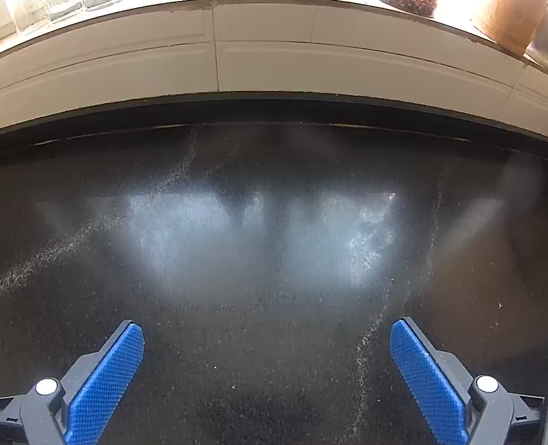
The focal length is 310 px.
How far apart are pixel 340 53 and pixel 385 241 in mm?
232

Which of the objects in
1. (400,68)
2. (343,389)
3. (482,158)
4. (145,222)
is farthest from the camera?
(482,158)

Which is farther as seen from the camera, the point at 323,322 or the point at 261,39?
the point at 261,39

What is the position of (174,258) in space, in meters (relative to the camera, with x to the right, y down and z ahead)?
(-0.096, 0.034, 0.285)

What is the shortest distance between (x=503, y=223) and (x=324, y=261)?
0.884 feet

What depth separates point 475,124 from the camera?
1.292 feet

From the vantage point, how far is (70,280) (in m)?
0.263

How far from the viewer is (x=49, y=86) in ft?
1.041

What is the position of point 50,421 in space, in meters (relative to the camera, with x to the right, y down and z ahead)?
(-0.053, 0.047, 0.047)

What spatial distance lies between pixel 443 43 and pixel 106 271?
480 mm

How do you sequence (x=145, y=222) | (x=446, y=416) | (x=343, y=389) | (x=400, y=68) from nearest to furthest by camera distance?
(x=446, y=416) → (x=343, y=389) → (x=145, y=222) → (x=400, y=68)

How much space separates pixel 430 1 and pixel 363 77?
14.5 cm

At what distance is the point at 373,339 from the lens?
0.251 metres

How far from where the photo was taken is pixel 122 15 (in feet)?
0.867

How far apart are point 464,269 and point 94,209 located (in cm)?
42.5

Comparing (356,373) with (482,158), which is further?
(482,158)

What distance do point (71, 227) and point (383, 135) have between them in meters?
0.419

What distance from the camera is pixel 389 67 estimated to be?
1.136 feet

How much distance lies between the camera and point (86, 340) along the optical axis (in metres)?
0.231

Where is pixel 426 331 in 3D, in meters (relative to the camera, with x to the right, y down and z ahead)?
(0.147, 0.102, 0.254)

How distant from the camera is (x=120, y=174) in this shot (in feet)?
1.126

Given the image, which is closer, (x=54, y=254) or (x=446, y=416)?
(x=446, y=416)

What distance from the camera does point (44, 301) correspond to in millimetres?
246
